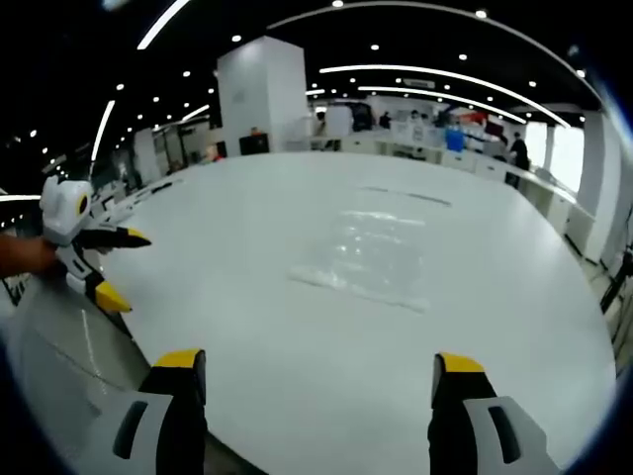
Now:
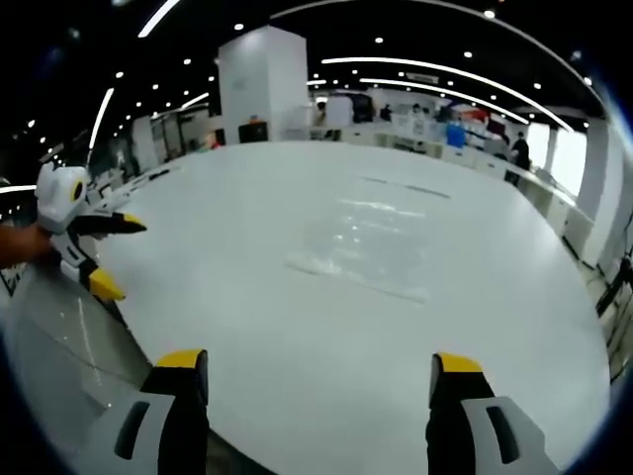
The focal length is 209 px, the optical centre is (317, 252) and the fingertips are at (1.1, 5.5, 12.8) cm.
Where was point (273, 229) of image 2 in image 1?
[275, 242]
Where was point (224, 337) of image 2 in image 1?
[224, 347]
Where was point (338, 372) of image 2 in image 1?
[340, 382]
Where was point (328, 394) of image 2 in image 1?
[330, 403]
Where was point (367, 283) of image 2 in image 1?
[369, 295]
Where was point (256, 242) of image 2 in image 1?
[259, 256]
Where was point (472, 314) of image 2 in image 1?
[472, 319]
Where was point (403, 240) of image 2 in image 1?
[404, 250]
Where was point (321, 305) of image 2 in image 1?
[324, 317]
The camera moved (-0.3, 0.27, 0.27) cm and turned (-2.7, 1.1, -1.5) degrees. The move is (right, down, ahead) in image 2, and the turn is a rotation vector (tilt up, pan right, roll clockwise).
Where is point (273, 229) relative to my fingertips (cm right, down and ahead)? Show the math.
In image 1: (275, 242)
Lens distortion: small
With the camera's turn undone = (275, 242) rotated by (2.7, -1.1, 1.5) degrees = (271, 231)
Parallax in x = 271 − 273 = -2 px, too small to triangulate
Depth ≈ 32.5 cm
Right of the camera ≈ -7.0 cm
Down from the camera ≈ -3.6 cm
Offset = (right, down, depth) − fingertips = (-7.0, -3.6, 32.5) − (1.1, 5.5, 12.8) = (-8.1, -9.1, 19.7) cm
Between the fingers? no
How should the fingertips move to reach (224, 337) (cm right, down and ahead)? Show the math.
In image 1: (224, 347)
Lens distortion: too large to triangulate
Depth ≈ 17.3 cm
Right of the camera ≈ -8.9 cm
Down from the camera ≈ 8.2 cm
Offset = (right, down, depth) − fingertips = (-8.9, 8.2, 17.3) − (1.1, 5.5, 12.8) = (-10.0, 2.7, 4.5) cm
Between the fingers? no
